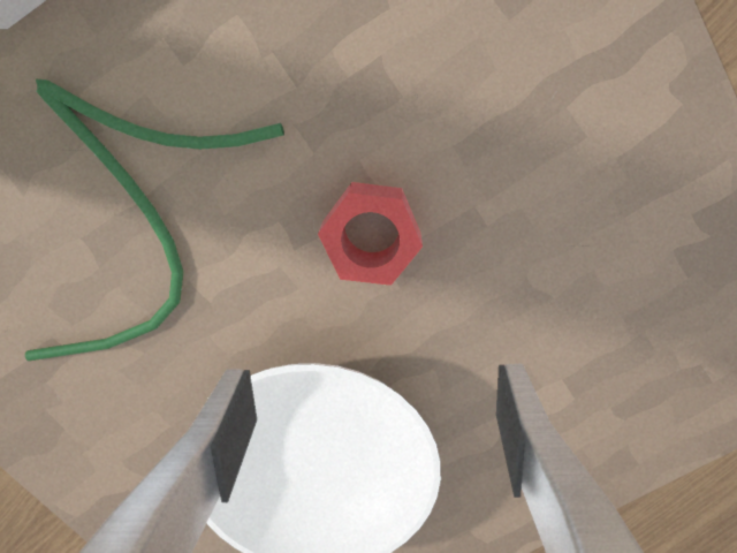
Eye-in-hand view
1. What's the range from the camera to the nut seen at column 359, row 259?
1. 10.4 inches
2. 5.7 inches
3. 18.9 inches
1
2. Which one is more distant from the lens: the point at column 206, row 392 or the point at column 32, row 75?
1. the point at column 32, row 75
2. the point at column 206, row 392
2
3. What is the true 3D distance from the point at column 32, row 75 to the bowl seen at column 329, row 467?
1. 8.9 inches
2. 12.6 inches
1
